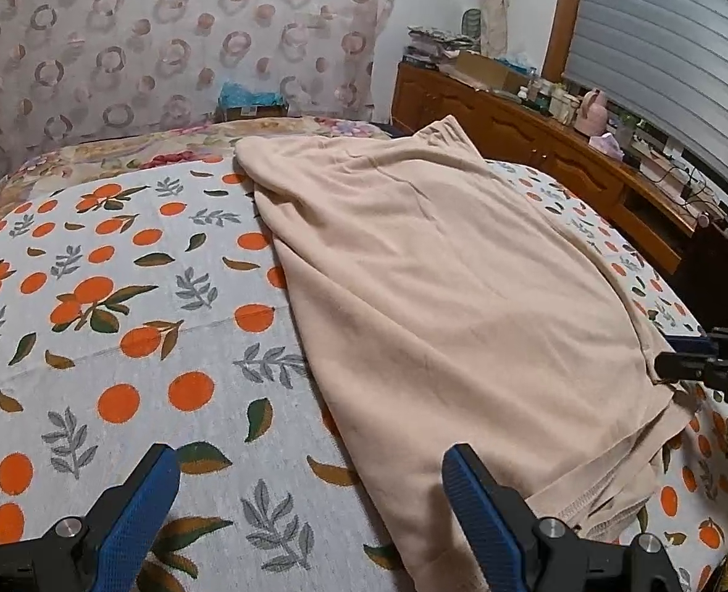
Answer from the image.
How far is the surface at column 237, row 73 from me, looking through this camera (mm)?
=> 1643 mm
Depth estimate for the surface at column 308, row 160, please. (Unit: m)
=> 0.310 m
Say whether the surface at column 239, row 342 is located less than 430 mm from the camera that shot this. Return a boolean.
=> true
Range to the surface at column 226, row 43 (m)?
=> 1.511 m
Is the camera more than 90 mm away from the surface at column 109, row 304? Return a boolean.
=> true
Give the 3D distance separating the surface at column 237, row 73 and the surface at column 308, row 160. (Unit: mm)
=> 1779 mm
